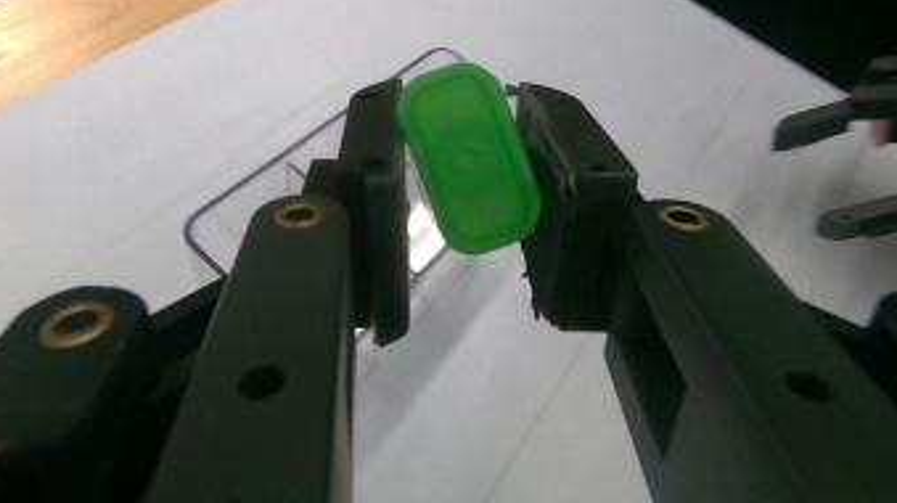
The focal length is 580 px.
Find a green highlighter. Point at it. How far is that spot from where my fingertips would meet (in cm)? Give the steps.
Where the fingertips would meet: pixel (446, 160), depth ≈ 10.8 cm
Green highlighter: pixel (453, 112), depth ≈ 9.7 cm
Forward = object depth - fingertip depth = 9.7 - 10.8 = -1.1 cm
Right of the fingertips ≈ 0.1 cm
Down from the fingertips ≈ -0.8 cm
Straight-line distance = √(forward² + right² + down²) = √((-1.1)² + 0.1² + (-0.8)²) = 1.4 cm
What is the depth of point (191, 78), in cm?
32.5
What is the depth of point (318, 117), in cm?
32.9
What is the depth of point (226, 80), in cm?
33.0
